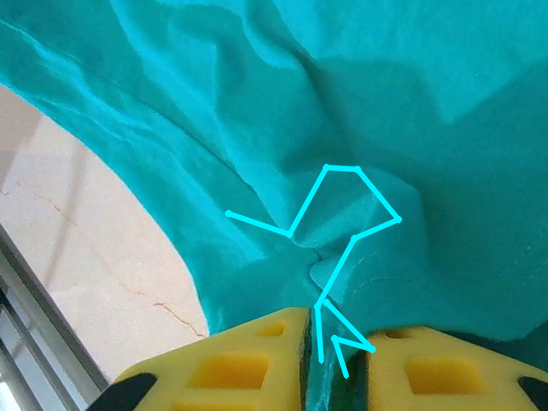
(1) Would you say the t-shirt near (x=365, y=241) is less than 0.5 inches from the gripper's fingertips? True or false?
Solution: False.
